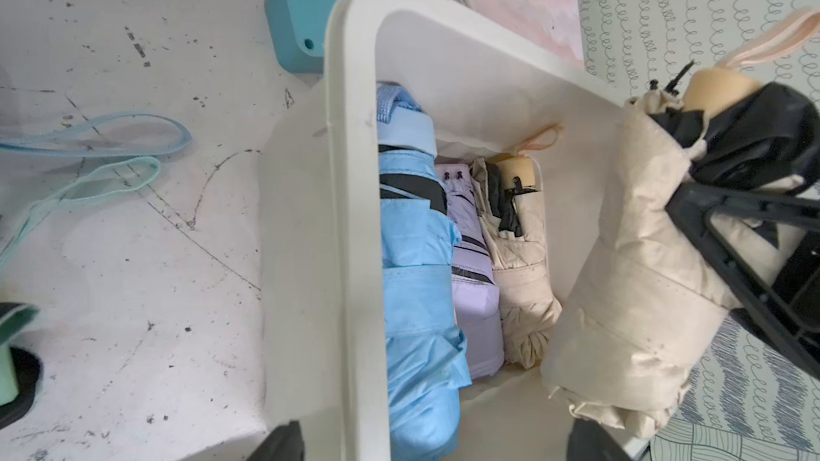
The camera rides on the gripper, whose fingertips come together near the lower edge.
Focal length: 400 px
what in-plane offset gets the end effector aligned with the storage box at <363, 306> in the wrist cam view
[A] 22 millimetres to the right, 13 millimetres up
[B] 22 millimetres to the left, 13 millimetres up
B
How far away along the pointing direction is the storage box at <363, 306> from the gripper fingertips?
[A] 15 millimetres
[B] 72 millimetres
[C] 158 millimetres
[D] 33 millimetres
D
